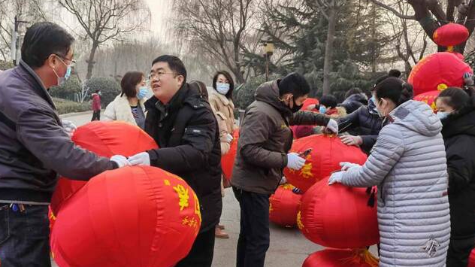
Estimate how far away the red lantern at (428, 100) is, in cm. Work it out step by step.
Endpoints: (413, 98), (436, 98)
Actual size ≈ 21.3 cm
Apparent size = 436 − 413 = 23 px
Focal length ≈ 400 px
Depth = focal length × actual size / apparent size = 400 × 21.3 / 23 = 370.4 cm
